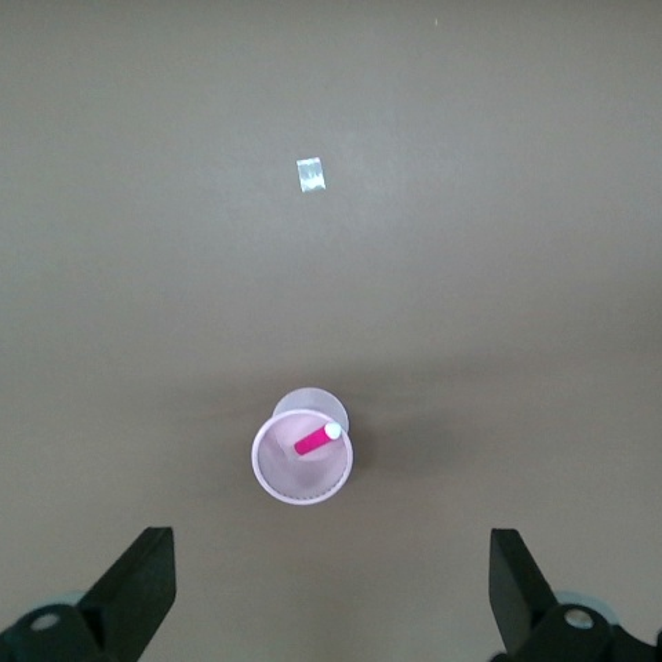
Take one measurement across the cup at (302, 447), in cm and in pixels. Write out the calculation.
Real size ≈ 11.6 cm
Endpoints: (302, 389), (302, 504)
Size in pixels = 504 − 389 = 115 px
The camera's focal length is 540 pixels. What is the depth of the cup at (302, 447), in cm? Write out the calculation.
Depth = focal length × real size / size in pixels = 540 × 11.6 / 115 = 54.5 cm
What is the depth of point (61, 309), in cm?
54.3
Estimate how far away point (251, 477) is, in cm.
57.9
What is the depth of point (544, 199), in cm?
54.8
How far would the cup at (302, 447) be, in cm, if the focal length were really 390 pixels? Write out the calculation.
Depth = focal length × real size / size in pixels = 390 × 11.6 / 115 = 39.3 cm
